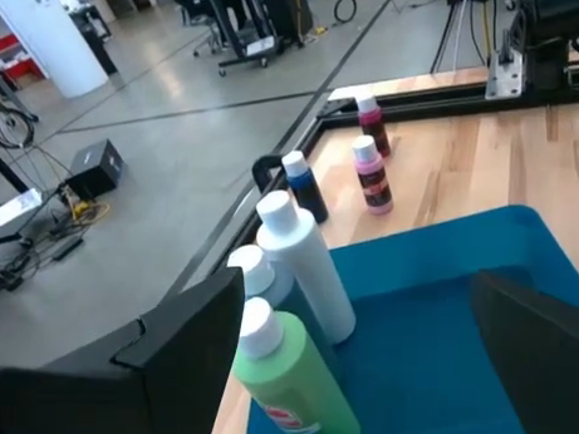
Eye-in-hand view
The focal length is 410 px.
(1) Which half of the photo should I crop off to remove the part of the tray at (422,388), left or right? Answer in JSON.
Solution: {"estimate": "right"}
(2) If the green bottle at (280,368) were pushed directly away from the pink bottle at (369,164), would it move to the left or right in the image? Answer in JSON.
Solution: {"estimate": "left"}
(3) If you spun the picture half a turn, which of the pink bottle at (369,164) or the green bottle at (280,368) would sit lower in the frame? Answer in JSON.
Solution: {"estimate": "the pink bottle"}
(4) If you removed whichever of the green bottle at (280,368) or the pink bottle at (369,164) is further left in the image, which would remain? Answer in JSON.
Solution: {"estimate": "the pink bottle"}
(5) Would the pink bottle at (369,164) need a longer hook than the green bottle at (280,368) to pull it in to the camera? Answer in JSON.
Solution: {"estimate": "yes"}
(6) Switching sharp focus from the pink bottle at (369,164) to the green bottle at (280,368), should the focus distance move farther or nearer? Answer in JSON.
Solution: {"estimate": "nearer"}
